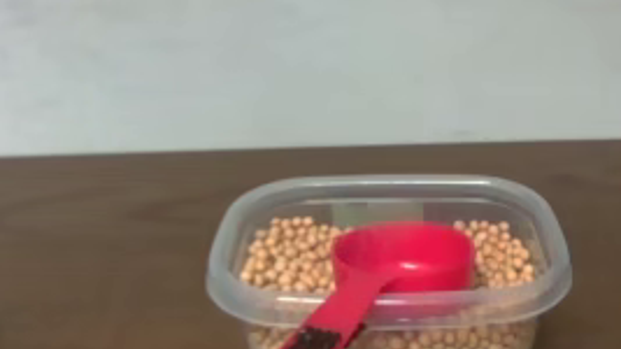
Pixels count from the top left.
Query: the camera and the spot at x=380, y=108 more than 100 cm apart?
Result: No.
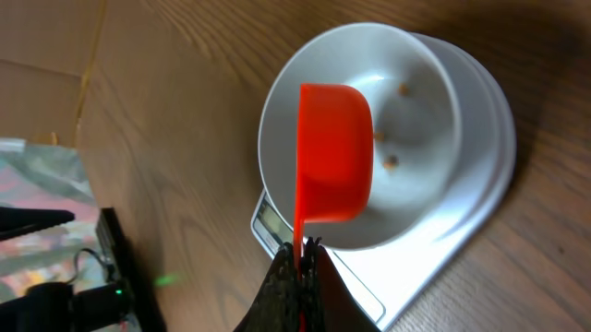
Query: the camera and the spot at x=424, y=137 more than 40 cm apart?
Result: No.
